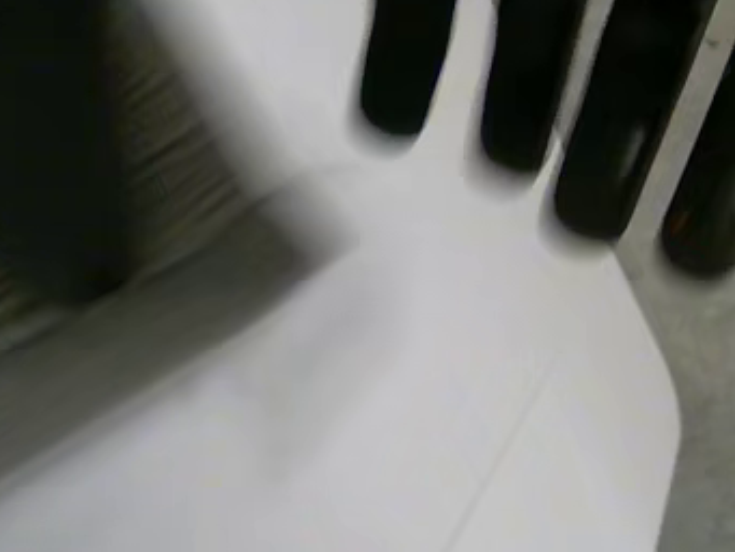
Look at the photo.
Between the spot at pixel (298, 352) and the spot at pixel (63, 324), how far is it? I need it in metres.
They're about 0.079 metres apart.

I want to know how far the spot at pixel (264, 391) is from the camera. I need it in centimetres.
Looks like 24.0 centimetres.

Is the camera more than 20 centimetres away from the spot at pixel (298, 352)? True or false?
true

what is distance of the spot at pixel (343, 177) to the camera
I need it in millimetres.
Estimated at 315 millimetres.

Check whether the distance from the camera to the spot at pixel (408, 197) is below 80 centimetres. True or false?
true

